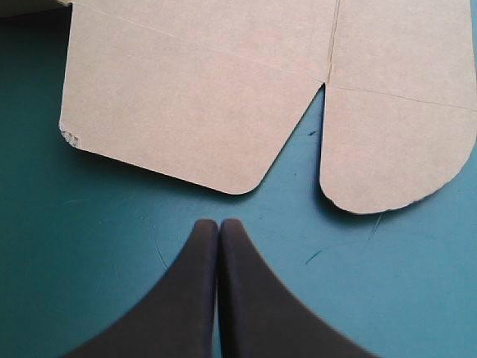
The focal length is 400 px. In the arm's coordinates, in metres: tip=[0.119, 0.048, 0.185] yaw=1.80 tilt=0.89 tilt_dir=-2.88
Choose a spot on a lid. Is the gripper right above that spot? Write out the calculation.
Lid: at (199, 103)
Going straight down, the gripper lands at: (220, 304)
Gap right in the picture ≈ -0.016 m
Gap up in the picture ≈ 0.125 m
Picture right, in the arm's axes = (cos(yaw), sin(yaw)) = (cos(1.80), sin(1.80)) = (-0.227, 0.974)
Picture up, in the arm's axes = (-sin(yaw), cos(yaw)) = (-0.974, -0.227)
Move = gap right * picture right + gap up * picture up = -0.016 * (-0.227, 0.974) + 0.125 * (-0.974, -0.227) = (-0.118, -0.044) m
New position = tip + move = (0.119, 0.048) + (-0.118, -0.044) = (0.001, 0.004) m
Distance to move = sqrt((-0.118)^2 + (-0.044)^2) = 0.126 m
Lined up (within 0.02 m)? 0.126 >= 0.02, so no
